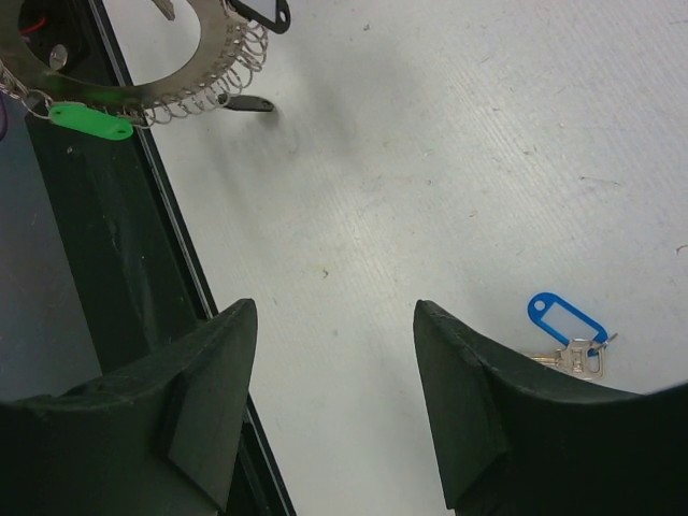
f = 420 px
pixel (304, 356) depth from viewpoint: 33.1 centimeters
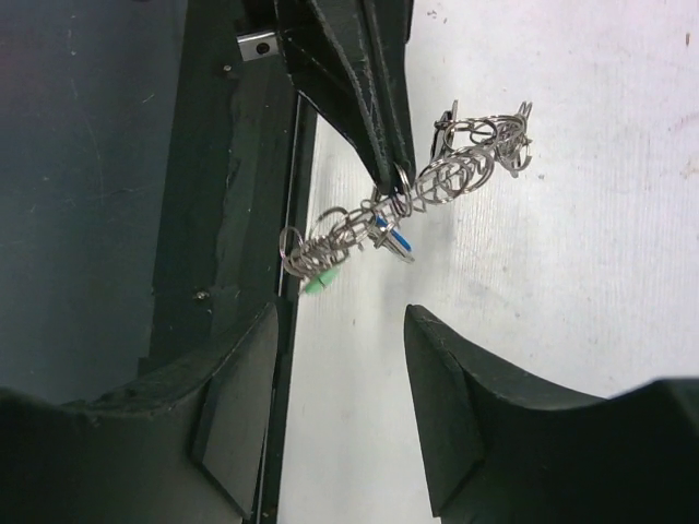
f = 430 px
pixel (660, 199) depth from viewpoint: 38.6 centimeters
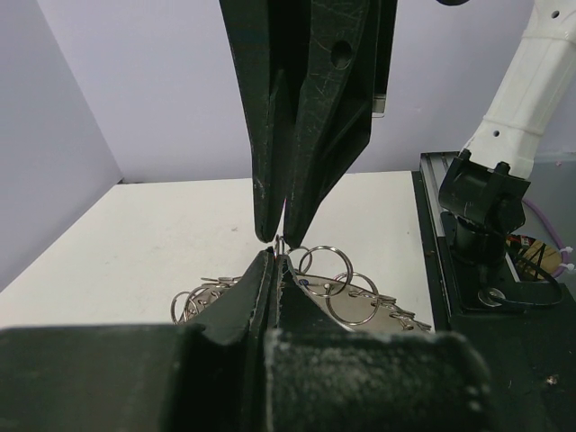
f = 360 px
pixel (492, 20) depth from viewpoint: 57.1 centimeters
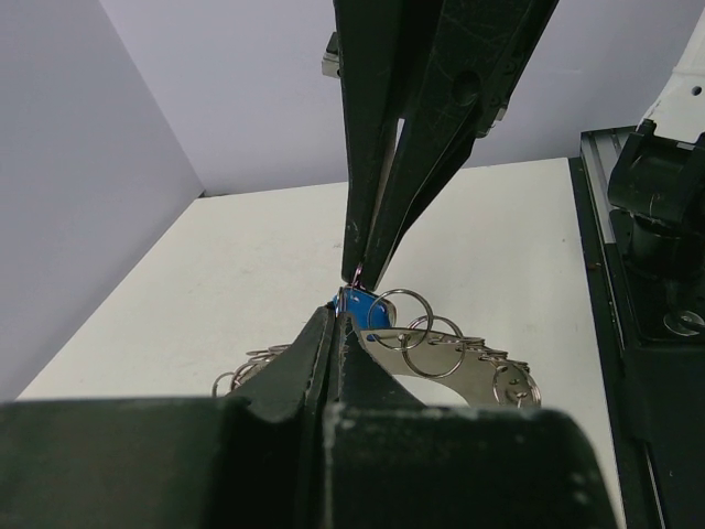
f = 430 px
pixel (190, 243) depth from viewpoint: 76.4 centimeters
